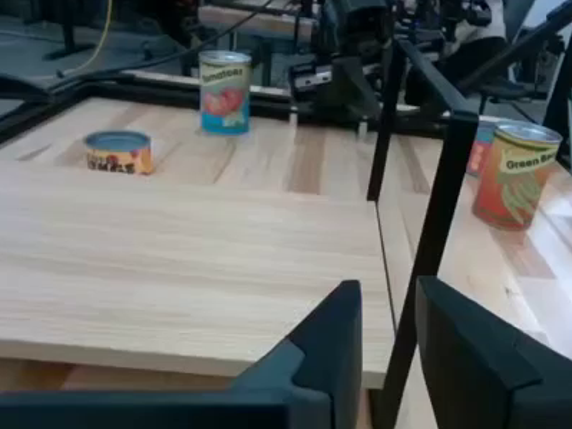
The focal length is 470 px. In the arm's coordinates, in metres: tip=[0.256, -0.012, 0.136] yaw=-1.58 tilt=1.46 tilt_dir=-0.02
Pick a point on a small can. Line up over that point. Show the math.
Small can: pixel (118, 148)
Where the gripper would land: below the image
Offset right in the image ≈ -0.228 m
Offset up in the image ≈ 0.362 m
Image right, in the arm's axes = (cos(yaw), sin(yaw)) = (cos(-1.58), sin(-1.58)) = (-0.009, -1.000)
Image up, in the arm's axes = (-sin(yaw), cos(yaw)) = (1.000, -0.009)
Move = offset right × image right + offset up × image up = -0.228 × (-0.009, -1.000) + 0.362 × (1.000, -0.009) = (0.364, 0.225) m
Target = tip + move = (0.256, -0.012) + (0.364, 0.225) = (0.620, 0.213) m
Distance to move = √(0.364² + 0.225²) = 0.428 m
Lined up before the move (within 0.02 m)? 0.428 ≥ 0.02, so no
